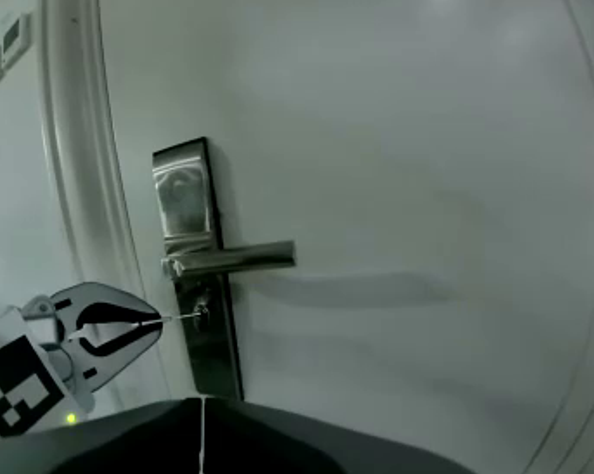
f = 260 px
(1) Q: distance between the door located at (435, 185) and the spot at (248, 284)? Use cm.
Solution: They're about 21.2 centimeters apart.
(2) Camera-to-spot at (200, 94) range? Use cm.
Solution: Its depth is about 25.9 centimeters.
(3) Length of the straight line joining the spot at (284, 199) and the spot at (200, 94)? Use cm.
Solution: roughly 14.8 centimeters
